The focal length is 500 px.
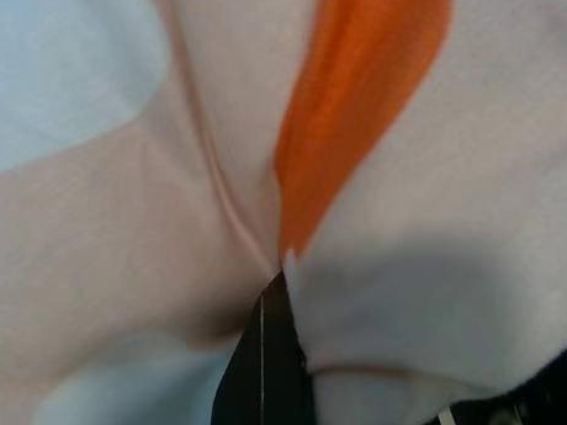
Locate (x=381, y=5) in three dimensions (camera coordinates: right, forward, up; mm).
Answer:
(14, 70, 29)

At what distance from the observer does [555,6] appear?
0.208 ft

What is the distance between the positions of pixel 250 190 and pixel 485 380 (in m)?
0.05

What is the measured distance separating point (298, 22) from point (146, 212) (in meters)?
0.04

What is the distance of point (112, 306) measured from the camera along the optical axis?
0.09 m

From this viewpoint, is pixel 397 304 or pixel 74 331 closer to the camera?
pixel 397 304

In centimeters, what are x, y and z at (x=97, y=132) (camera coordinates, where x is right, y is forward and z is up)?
(-3.3, 8.8, 1.4)

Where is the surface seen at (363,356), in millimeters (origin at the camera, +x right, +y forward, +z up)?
(11, 66, -19)

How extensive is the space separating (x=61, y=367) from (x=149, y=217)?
0.106ft

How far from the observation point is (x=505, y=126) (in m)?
0.06

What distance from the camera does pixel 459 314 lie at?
6.2 centimetres

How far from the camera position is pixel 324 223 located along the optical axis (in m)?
0.07

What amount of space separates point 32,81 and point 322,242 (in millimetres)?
58

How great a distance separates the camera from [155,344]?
92 mm

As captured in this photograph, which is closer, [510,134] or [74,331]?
[510,134]

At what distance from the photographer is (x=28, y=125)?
0.278 feet

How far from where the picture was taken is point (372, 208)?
0.06m

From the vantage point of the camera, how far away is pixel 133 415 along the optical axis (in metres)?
0.09

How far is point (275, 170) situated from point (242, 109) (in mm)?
12

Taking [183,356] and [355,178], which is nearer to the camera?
[355,178]
